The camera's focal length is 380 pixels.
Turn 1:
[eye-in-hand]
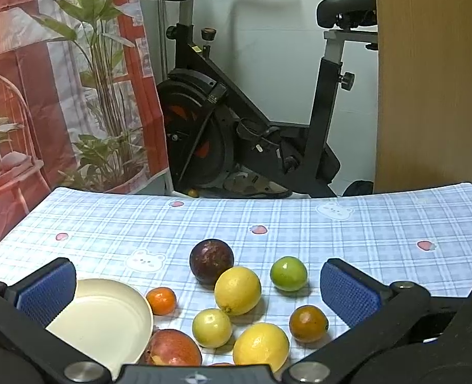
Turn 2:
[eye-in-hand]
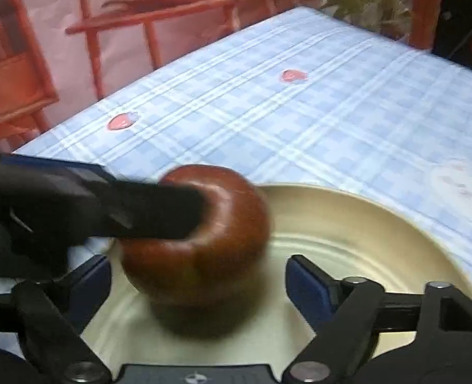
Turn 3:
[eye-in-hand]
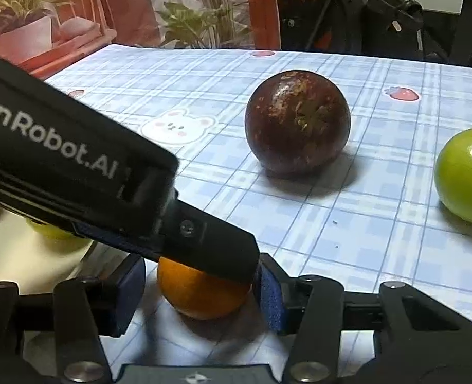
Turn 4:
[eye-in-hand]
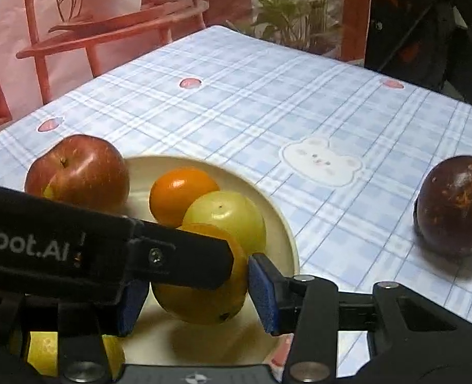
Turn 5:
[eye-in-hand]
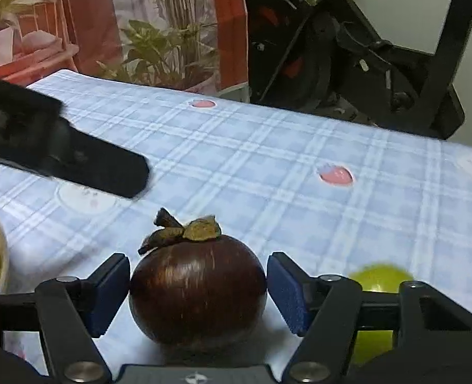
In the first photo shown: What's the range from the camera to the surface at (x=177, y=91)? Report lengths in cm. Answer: 142.7
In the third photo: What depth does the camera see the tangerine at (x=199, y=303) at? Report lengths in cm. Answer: 13.9
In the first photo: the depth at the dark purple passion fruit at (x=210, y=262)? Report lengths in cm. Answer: 49.4
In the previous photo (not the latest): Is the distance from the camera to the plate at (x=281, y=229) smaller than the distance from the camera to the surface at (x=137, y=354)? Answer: No
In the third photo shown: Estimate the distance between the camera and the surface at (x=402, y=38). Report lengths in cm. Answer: 88.9
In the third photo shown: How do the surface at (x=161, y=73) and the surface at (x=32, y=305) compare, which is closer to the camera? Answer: surface at (x=32, y=305)
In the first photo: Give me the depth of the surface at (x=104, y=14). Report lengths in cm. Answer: 110.8
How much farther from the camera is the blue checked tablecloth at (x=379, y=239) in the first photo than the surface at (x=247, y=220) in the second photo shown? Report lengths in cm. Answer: 41.1
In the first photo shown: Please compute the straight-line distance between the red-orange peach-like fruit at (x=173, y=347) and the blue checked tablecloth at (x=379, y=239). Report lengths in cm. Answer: 35.6
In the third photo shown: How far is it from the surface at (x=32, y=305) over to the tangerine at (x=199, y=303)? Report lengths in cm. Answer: 6.9
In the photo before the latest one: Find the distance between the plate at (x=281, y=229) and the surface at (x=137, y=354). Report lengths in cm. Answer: 10.0
